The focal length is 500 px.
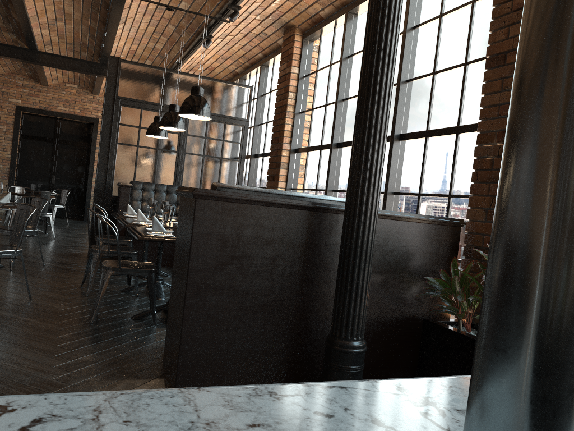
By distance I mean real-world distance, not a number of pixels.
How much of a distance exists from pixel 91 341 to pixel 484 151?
3070mm

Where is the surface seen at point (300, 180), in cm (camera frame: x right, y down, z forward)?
(18, -47, 679)

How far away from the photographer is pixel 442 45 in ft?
14.2

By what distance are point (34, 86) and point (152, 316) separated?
1108 centimetres

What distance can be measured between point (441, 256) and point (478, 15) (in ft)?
6.46

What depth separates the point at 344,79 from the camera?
5.85 m

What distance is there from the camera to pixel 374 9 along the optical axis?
9.39 ft

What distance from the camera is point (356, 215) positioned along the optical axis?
2868mm

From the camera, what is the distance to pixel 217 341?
9.51 feet

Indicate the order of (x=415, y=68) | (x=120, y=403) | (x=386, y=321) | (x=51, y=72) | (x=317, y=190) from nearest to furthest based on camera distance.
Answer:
(x=120, y=403) < (x=386, y=321) < (x=415, y=68) < (x=317, y=190) < (x=51, y=72)

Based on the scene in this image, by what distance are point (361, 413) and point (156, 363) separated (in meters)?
2.91

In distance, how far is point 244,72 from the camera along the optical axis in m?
9.39

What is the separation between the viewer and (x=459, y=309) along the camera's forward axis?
318 centimetres

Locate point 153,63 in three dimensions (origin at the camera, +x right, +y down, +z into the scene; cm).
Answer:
(-270, -308, 1007)

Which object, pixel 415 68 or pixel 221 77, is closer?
pixel 415 68

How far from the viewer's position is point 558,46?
0.26 metres

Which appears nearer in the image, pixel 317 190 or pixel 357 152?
pixel 357 152

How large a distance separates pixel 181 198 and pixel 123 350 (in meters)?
1.15

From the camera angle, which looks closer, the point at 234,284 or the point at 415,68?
the point at 234,284

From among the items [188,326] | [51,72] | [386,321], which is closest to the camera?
[188,326]

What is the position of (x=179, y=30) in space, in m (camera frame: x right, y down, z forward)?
(-1.68, -2.89, 7.76)

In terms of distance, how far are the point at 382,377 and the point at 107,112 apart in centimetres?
617

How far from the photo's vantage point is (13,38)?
31.0 ft
